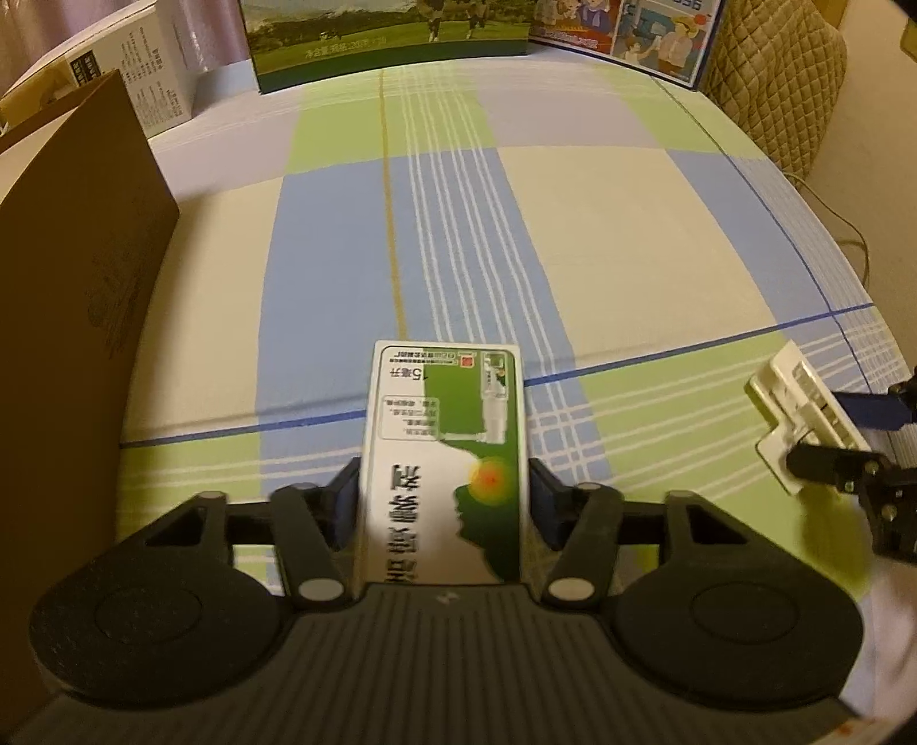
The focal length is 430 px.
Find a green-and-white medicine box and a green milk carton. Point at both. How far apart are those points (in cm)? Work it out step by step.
Green-and-white medicine box: at (441, 458), depth ≈ 12.5 cm
Green milk carton: at (390, 40), depth ≈ 29.4 cm
Gap in the image plane ≈ 31.6 cm
Depth gap = 29.4 - 12.5 = 16.9 cm
Distance = √(gap in the image plane² + depth gap²) = √(31.6² + 16.9²) = 35.8 cm
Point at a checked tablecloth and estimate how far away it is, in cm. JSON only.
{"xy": [573, 228], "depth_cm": 22.0}
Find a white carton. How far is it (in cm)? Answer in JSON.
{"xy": [154, 69], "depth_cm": 22.5}
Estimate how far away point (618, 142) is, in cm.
26.7
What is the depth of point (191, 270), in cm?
20.5
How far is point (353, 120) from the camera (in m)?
0.271
